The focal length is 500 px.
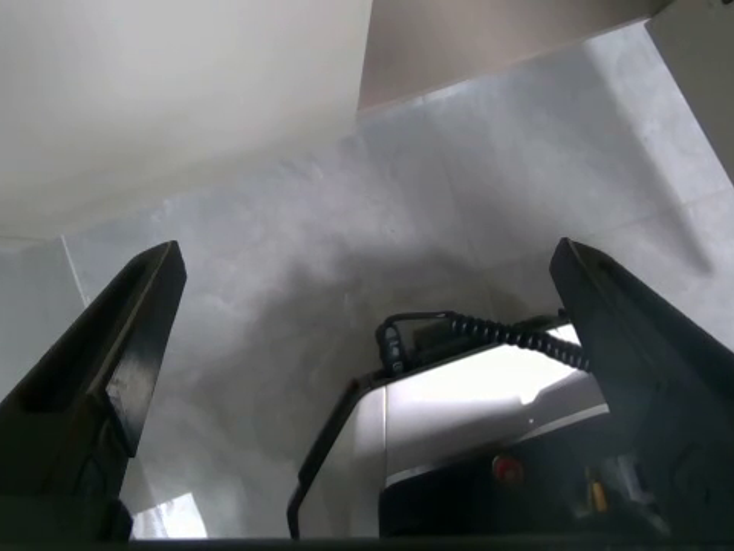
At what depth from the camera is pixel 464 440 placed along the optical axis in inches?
19.63

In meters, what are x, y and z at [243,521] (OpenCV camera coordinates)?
(-0.188, 0.375, 0.743)

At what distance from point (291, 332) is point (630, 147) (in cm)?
55.0

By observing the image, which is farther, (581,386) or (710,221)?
(710,221)

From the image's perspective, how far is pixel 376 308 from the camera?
0.716 meters

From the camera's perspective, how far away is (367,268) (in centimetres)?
70.9

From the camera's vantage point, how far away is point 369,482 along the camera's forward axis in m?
0.498

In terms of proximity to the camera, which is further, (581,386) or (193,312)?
(193,312)

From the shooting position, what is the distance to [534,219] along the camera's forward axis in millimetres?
729

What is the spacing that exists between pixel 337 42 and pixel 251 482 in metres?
0.633

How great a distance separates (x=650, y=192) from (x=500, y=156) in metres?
0.228

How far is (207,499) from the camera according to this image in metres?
0.732

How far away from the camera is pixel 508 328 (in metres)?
0.478

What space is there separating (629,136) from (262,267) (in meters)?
0.550

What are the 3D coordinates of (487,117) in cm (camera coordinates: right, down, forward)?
(16.5, -21.9, 70.3)

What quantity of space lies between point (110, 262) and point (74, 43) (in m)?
0.491

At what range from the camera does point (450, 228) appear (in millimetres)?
716

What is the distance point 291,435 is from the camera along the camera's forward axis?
0.730 metres

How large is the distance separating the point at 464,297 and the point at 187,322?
1.300 feet

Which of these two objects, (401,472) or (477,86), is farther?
(477,86)

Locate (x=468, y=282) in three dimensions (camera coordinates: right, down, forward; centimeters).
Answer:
(14.4, 1.0, 72.6)
